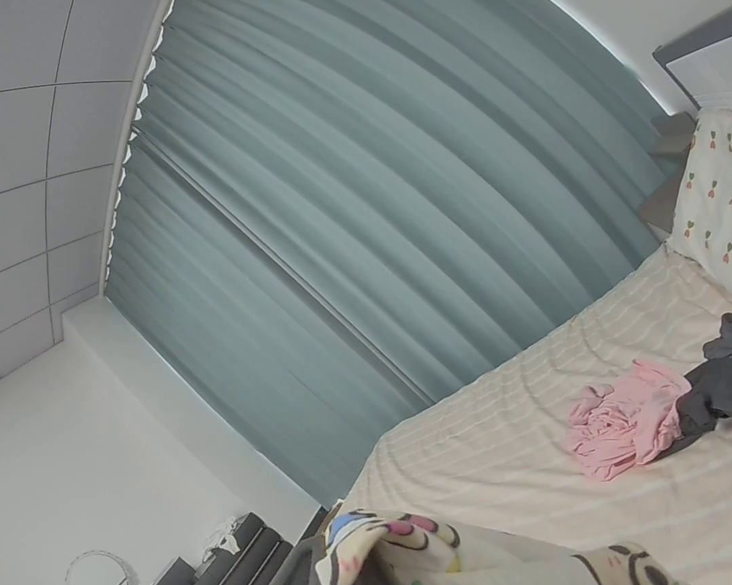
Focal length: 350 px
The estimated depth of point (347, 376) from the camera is 2.1 metres.
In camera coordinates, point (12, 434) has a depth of 1.8 metres.
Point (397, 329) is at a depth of 1.8 metres.
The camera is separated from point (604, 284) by 1.4 metres.
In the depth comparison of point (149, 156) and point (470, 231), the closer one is point (470, 231).
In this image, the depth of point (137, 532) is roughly 2.0 metres.
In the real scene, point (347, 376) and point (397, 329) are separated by 0.5 metres, point to point.
